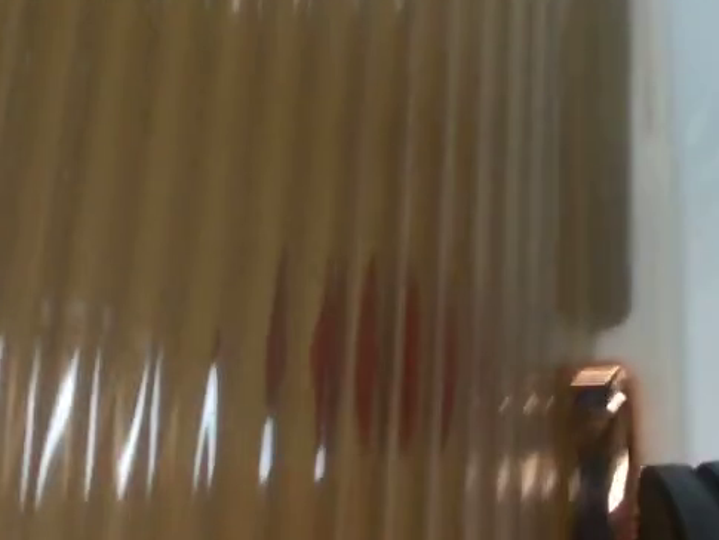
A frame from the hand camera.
Seen from the camera, the surface at [706, 112] lies at a depth of 31.7 cm.
The camera is separated from the surface at [690, 442] by 29.1 cm.
The surface at [709, 160] sits 31.2 cm from the camera.
Looking at the surface at [718, 537] and the surface at [682, 275], the one further back is the surface at [682, 275].
